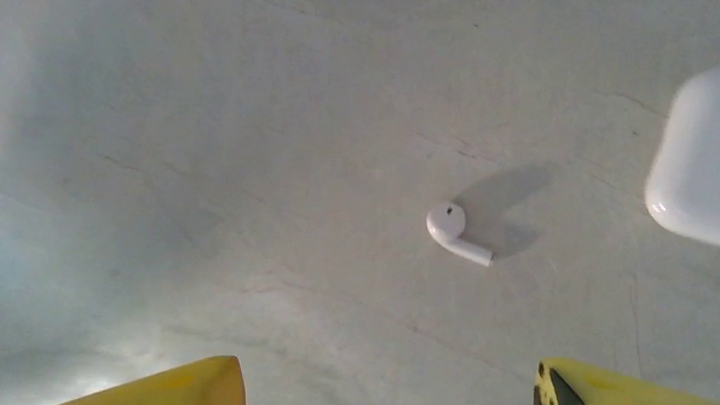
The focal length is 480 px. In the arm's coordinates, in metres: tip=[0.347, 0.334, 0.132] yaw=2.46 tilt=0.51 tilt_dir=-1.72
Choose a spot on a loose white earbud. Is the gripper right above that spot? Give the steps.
Loose white earbud: pixel (459, 231)
Going straight down, the gripper lands at: (462, 278)
Offset right in the picture ≈ -0.001 m
Offset up in the picture ≈ 0.020 m
Picture right, in the arm's axes = (cos(yaw), sin(yaw)) = (cos(2.46), sin(2.46)) = (-0.777, 0.630)
Picture up, in the arm's axes = (-sin(yaw), cos(yaw)) = (-0.630, -0.777)
Move = offset right × picture right + offset up × picture up = -0.001 × (-0.777, 0.630) + 0.020 × (-0.630, -0.777) = (-0.012, -0.016) m
Target = tip + move = (0.347, 0.334) + (-0.012, -0.016) = (0.335, 0.318) m
Length of the move = √((-0.012)² + (-0.016)²) = 0.02000 m
Lined up (within 0.02 m)? 0.02000 ≥ 0.02, so no
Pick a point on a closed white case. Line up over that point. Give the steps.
Closed white case: pixel (716, 160)
Going straight down, the gripper lands at: (462, 278)
Offset right in the picture ≈ 0.087 m
Offset up in the picture ≈ 0.046 m
Picture right, in the arm's axes = (cos(yaw), sin(yaw)) = (cos(2.46), sin(2.46)) = (-0.777, 0.630)
Picture up, in the arm's axes = (-sin(yaw), cos(yaw)) = (-0.630, -0.777)
Move = offset right × picture right + offset up × picture up = 0.087 × (-0.777, 0.630) + 0.046 × (-0.630, -0.777) = (-0.097, 0.019) m
Target = tip + move = (0.347, 0.334) + (-0.097, 0.019) = (0.250, 0.353) m
Length of the move = √((-0.097)² + 0.019²) = 0.099 m
Lined up to begin with (within 0.02 m)? 0.099 ≥ 0.02, so no
